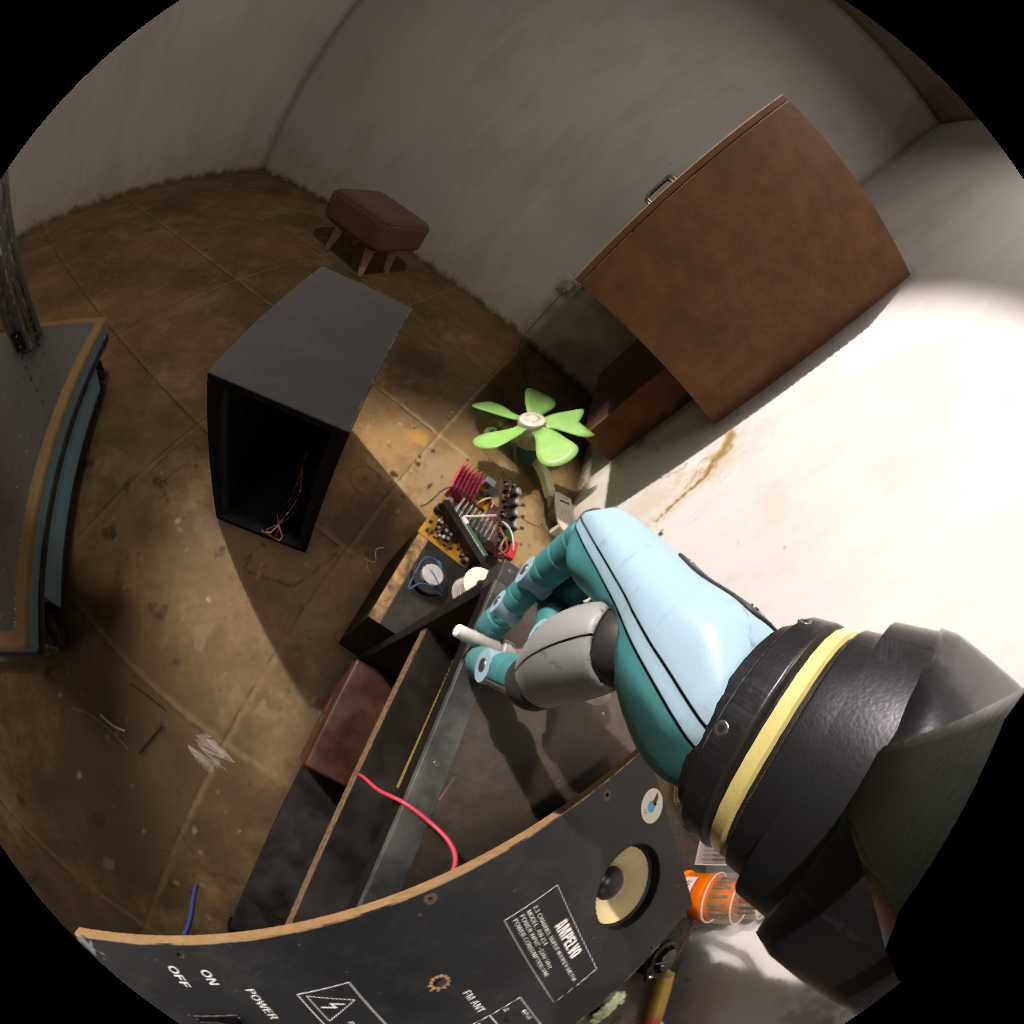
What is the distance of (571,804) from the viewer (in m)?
0.138

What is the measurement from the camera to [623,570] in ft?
0.329

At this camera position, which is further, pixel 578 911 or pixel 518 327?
pixel 518 327

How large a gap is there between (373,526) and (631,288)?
0.669 m

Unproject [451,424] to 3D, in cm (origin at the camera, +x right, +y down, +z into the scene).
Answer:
(-15.9, -23.1, 94.3)

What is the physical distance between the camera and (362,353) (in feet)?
1.339

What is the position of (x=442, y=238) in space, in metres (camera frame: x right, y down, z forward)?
(-0.298, -1.172, 1.255)

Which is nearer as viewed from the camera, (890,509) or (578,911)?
(578,911)

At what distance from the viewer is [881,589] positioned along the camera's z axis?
0.237 metres

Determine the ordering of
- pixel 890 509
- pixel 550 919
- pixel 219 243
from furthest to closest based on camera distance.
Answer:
pixel 219 243 → pixel 890 509 → pixel 550 919

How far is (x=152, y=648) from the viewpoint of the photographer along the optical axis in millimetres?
326

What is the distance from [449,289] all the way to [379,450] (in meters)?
0.998

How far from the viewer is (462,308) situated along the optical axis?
1.320m

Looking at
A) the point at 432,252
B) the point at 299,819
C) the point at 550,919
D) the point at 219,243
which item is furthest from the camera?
the point at 432,252

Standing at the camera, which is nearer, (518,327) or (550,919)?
(550,919)

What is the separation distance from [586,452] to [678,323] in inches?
28.46

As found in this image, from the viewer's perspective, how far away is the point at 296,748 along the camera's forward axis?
0.400m

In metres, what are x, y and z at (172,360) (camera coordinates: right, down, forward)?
(-0.739, -0.330, 0.508)

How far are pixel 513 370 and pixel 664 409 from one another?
0.611 metres

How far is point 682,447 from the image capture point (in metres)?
0.768

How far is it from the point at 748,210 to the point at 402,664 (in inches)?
35.74

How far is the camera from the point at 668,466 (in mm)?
773

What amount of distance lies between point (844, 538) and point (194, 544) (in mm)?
919
